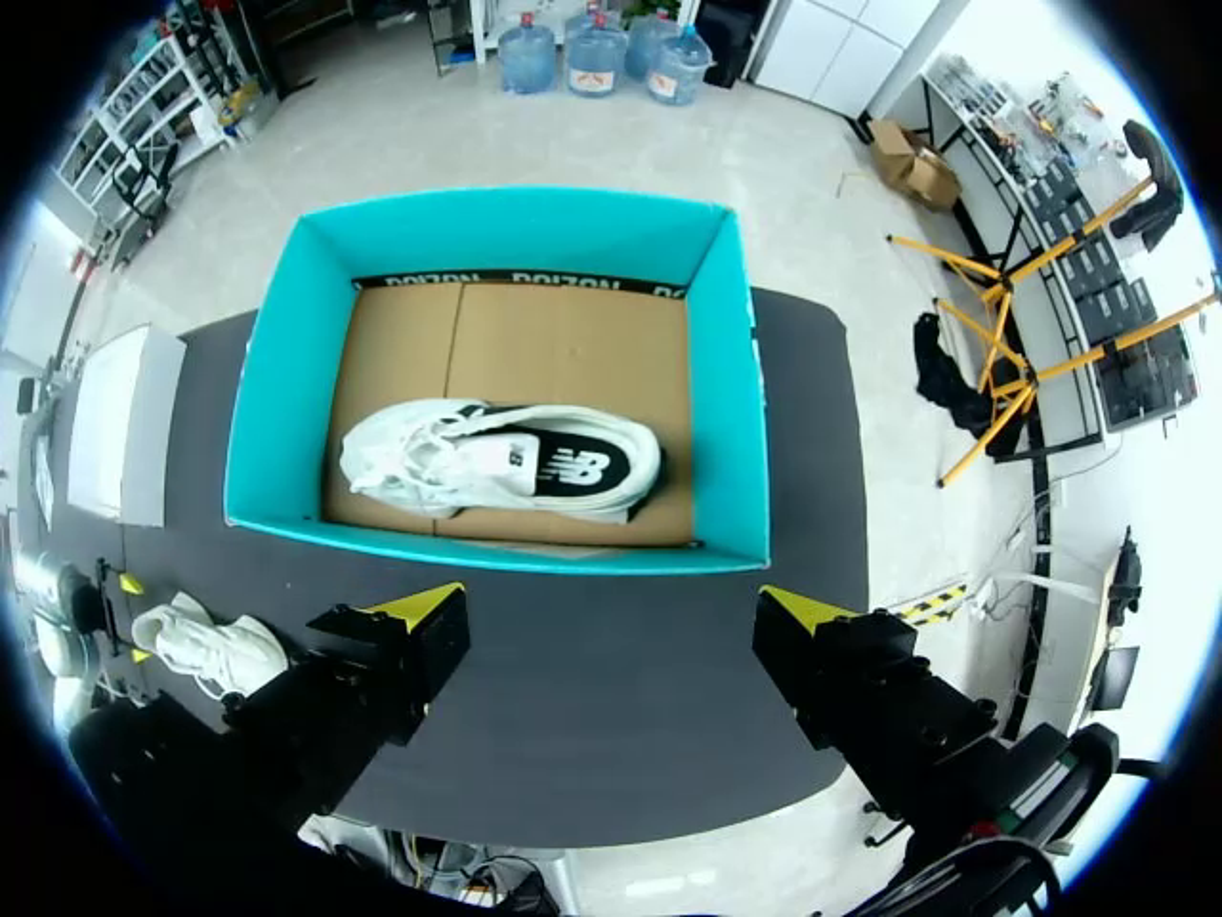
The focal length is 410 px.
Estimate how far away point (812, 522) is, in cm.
41.2
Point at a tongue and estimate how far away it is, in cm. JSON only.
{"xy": [503, 457], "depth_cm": 29.6}
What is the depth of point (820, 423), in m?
0.43
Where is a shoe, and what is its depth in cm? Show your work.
Pixel: (434, 457)
Endpoints: (498, 507), (502, 408)
Size in pixels = sqrt((502 - 498)^2 + (507 - 408)^2) = 99 px
True size ≈ 7.8 cm
Depth = focal length * true size / size in pixels = 410 * 7.8 / 99 = 32.3 cm
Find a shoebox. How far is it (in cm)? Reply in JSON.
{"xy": [604, 300], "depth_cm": 41.8}
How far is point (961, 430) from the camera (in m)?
1.39
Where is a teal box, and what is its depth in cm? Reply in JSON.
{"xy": [669, 247], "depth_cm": 34.5}
